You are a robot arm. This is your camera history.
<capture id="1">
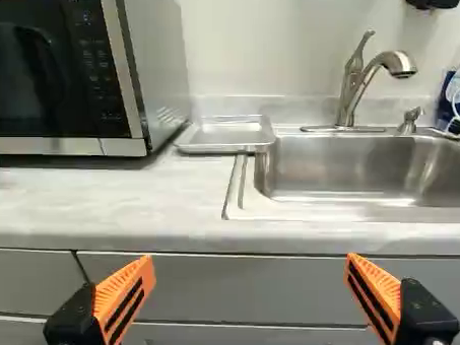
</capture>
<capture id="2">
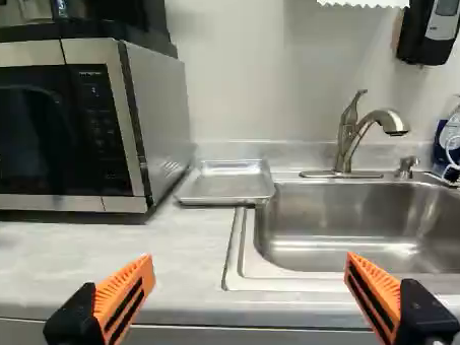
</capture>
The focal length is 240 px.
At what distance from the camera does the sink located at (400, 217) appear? 697 mm
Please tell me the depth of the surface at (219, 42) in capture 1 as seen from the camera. 785 mm
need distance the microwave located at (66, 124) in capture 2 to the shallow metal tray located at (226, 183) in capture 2 384 mm
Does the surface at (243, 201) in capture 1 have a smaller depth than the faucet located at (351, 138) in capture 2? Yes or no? Yes
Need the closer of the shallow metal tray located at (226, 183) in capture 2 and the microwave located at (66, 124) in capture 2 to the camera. The microwave
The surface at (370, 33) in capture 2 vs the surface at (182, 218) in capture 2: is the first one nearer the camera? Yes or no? No
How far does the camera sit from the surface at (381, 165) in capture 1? 715 mm
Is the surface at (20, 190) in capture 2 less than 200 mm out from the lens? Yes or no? No
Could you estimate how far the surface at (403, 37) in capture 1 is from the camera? 739 mm
